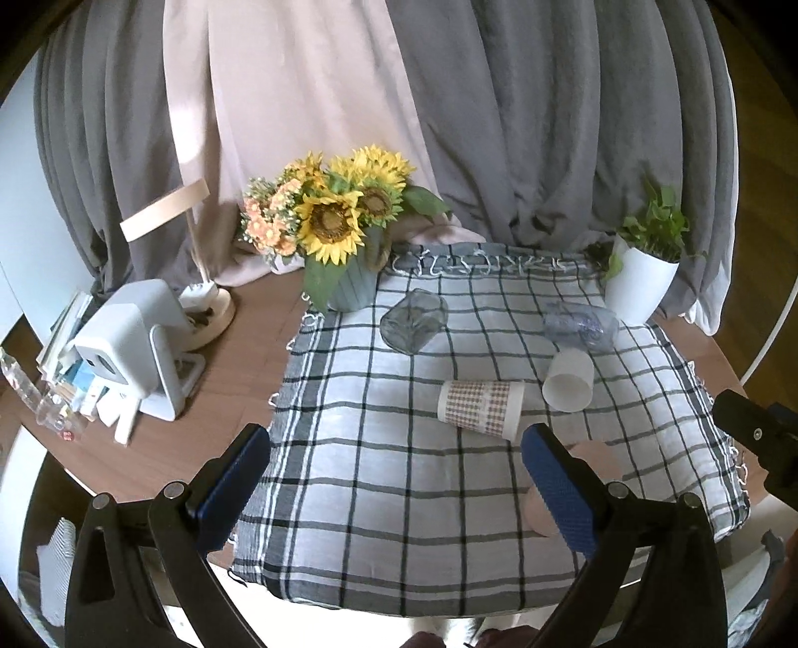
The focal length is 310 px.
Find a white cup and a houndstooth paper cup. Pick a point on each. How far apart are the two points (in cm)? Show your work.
White cup: pixel (569, 381), depth ~ 33.4 cm
Houndstooth paper cup: pixel (489, 408), depth ~ 31.2 cm
Offset in the image plane ~ 11.7 cm
Depth offset = 33.4 - 31.2 = 2.2 cm
Total distance = sqrt(offset in the image plane**2 + depth offset**2) = sqrt(11.7**2 + 2.2**2) = 11.9 cm
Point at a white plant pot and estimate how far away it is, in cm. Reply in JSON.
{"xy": [636, 291], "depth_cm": 42.0}
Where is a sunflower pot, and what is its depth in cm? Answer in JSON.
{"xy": [355, 291], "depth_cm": 51.2}
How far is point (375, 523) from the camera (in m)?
0.278
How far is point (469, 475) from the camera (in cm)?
31.1
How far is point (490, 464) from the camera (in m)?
0.318
